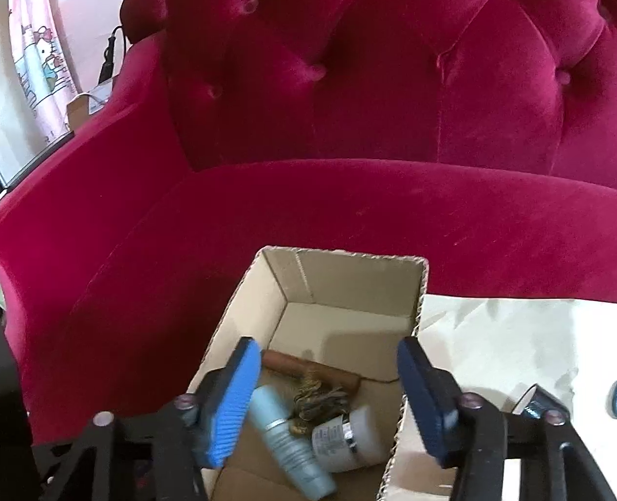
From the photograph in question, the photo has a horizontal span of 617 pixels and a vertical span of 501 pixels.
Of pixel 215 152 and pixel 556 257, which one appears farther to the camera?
pixel 215 152

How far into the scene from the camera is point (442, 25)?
26.8cm

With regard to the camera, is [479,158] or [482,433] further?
[479,158]

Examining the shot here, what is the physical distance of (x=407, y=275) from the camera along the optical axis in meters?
0.18

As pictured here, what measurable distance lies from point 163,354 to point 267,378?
0.11m

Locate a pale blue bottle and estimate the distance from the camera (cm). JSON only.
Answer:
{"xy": [287, 444], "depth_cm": 15.4}

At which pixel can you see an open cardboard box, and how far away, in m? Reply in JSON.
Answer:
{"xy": [350, 273], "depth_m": 0.202}

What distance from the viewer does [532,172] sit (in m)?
0.33

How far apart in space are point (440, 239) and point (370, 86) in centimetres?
23.2

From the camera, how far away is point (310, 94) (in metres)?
0.39

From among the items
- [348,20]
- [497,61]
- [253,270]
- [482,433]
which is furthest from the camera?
[348,20]

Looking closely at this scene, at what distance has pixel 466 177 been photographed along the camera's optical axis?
1.079 feet

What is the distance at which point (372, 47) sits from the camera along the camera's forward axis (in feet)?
1.05

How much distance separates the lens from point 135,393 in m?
0.22

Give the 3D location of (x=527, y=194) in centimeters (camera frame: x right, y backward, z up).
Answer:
(25.9, -28.5, 7.1)

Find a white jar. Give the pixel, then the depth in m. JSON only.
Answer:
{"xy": [355, 434], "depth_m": 0.138}

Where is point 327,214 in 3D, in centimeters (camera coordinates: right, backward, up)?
(2.1, -33.2, 4.0)

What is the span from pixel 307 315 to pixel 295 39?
37.2 centimetres

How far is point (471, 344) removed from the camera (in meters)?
0.19

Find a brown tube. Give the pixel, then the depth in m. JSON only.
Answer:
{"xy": [287, 361], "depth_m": 0.204}

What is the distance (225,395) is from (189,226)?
0.34 m
